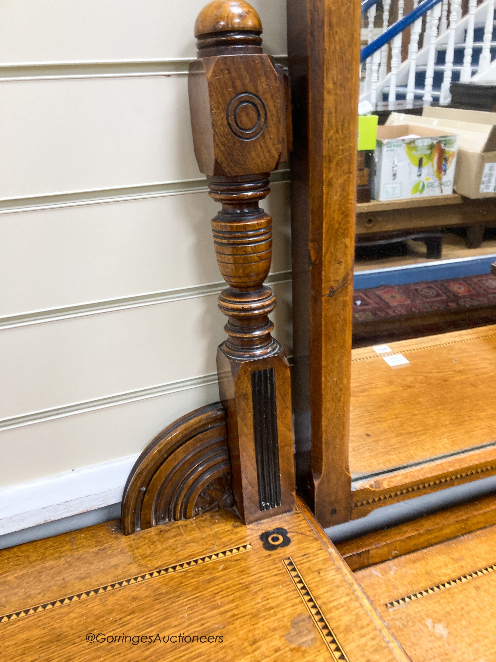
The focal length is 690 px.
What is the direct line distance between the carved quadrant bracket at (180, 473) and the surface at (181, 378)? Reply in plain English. The vector from the carved quadrant bracket at (180, 473) to the surface at (181, 378) has a length of 8 cm.
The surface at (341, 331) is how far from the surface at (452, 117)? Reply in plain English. The surface at (452, 117) and the surface at (341, 331) sit about 31 cm from each other.
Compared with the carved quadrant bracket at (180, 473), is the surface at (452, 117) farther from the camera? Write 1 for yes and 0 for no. 1
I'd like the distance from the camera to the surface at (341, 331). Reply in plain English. Looking through the camera, the surface at (341, 331) is about 55 cm away.
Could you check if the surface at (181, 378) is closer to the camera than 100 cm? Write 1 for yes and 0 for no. 1
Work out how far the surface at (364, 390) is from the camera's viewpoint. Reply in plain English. The surface at (364, 390) lies at roughly 76 cm from the camera.
